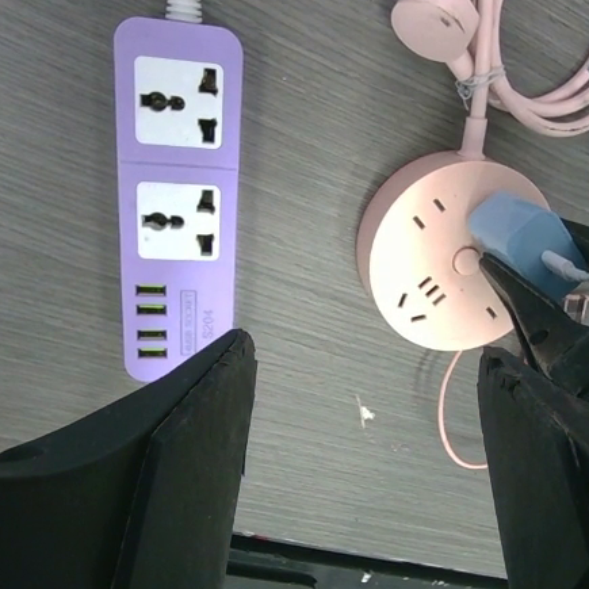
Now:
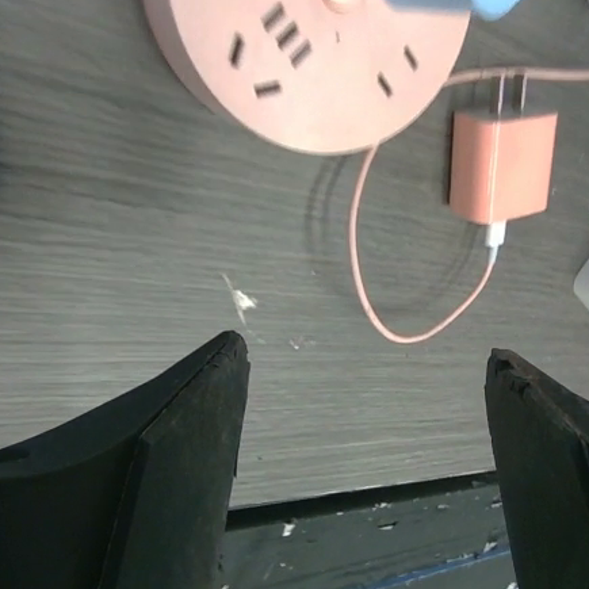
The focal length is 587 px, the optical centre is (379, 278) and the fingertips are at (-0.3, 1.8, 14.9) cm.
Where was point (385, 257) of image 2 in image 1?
[467, 401]
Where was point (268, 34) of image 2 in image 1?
[421, 291]
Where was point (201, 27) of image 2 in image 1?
[384, 287]
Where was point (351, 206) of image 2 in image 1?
[449, 366]
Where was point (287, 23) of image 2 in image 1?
[432, 285]
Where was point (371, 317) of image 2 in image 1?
[445, 444]
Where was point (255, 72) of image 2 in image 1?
[411, 310]
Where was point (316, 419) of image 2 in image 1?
[400, 502]
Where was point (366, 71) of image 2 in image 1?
[478, 305]
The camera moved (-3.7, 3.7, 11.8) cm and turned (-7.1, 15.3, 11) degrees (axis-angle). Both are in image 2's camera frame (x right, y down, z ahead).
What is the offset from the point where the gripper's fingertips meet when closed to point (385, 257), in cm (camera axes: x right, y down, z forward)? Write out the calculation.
In image 1: (467, 401)
Lens distortion: small
Without the rotation = (467, 401) rotated by (7.1, -15.3, -11) degrees = (324, 322)
Disparity in y = 322 - 257 = 65 px
Pixels from centre = 322 - 278 = 44 px
Depth = (focal length · move down - pixels from centre · move ahead) / disparity = (587 · 3.7 - 44 · 11.8) / 65 = (2171.9 - 519.2) / 65 = 1652.7 / 65 = 25.4 cm
Right of the camera = (x - centre x) · depth / focal length = (385 - 379) · 25.4 / 587 = 0.3 cm
Down from the camera = (y - centre y) · depth / focal length = (257 - 278) · 25.4 / 587 = -0.9 cm
Offset = (right, down, depth) - fingertips = (0.3, -0.9, 25.4) - (-0.3, 1.8, 14.9) = (0.6, -2.7, 10.5) cm
Between the fingers? no
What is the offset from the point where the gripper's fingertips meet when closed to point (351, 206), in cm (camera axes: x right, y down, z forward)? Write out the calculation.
In image 1: (449, 366)
Lens distortion: small
Without the rotation = (449, 366) rotated by (7.1, -15.3, -11) degrees = (301, 293)
Disparity in y = 293 - 206 = 87 px
Pixels from centre = 293 - 278 = 15 px
Depth = (focal length · move down - pixels from centre · move ahead) / disparity = (587 · 3.7 - 15 · 11.8) / 87 = (2171.9 - 177) / 87 = 1994.9 / 87 = 22.9 cm
Right of the camera = (x - centre x) · depth / focal length = (351 - 379) · 22.9 / 587 = -1.1 cm
Down from the camera = (y - centre y) · depth / focal length = (206 - 278) · 22.9 / 587 = -2.8 cm
Offset = (right, down, depth) - fingertips = (-1.1, -2.8, 22.9) - (-0.3, 1.8, 14.9) = (-0.8, -4.6, 8.0) cm
Between the fingers? no
